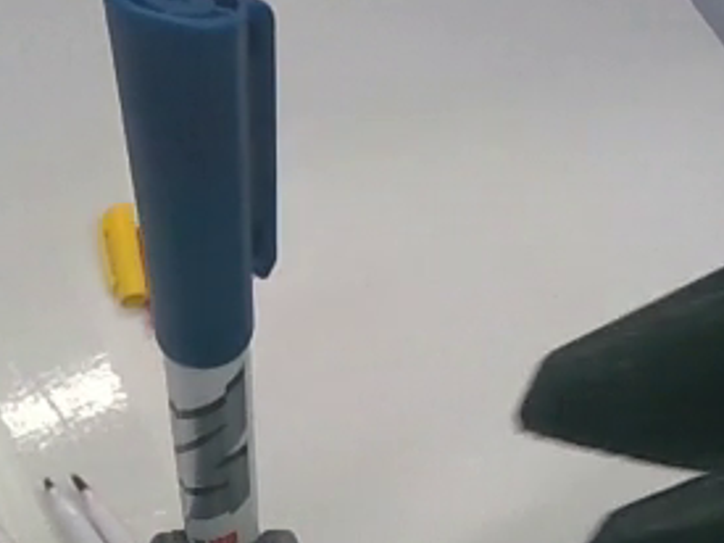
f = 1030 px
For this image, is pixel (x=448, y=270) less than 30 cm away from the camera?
No.
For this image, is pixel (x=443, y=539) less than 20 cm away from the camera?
No.
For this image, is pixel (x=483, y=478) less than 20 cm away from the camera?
No.
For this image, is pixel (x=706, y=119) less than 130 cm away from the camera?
Yes.
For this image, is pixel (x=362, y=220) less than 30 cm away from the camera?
No.
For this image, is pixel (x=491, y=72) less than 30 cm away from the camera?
No.
